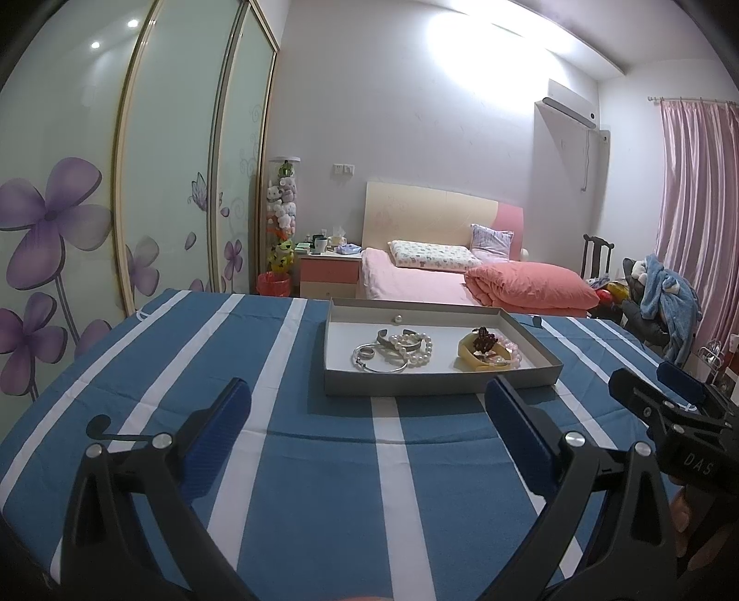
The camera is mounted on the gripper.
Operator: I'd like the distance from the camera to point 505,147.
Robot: Depth: 2104 millimeters.
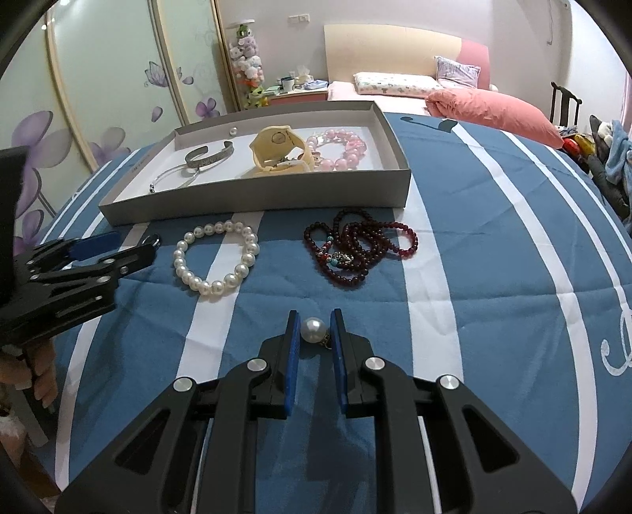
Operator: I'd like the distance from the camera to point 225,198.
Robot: Depth: 182 millimeters.
